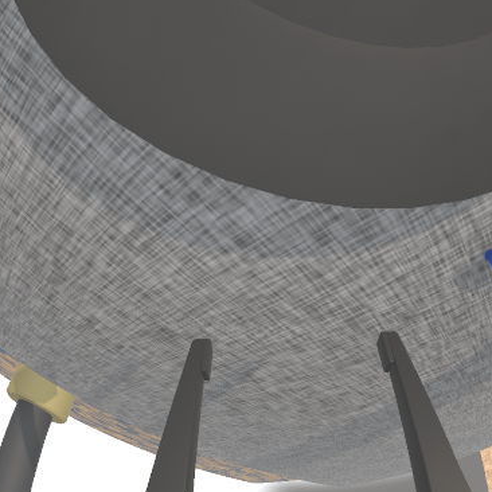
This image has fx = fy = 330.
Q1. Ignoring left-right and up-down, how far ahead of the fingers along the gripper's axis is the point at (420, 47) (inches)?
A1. 1.0 in

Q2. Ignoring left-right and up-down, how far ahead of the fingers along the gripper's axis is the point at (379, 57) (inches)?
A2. 1.0 in

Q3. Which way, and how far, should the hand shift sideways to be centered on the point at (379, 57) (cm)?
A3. 2.3 cm to the right

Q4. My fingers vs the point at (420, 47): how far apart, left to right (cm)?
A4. 3.6 cm to the right

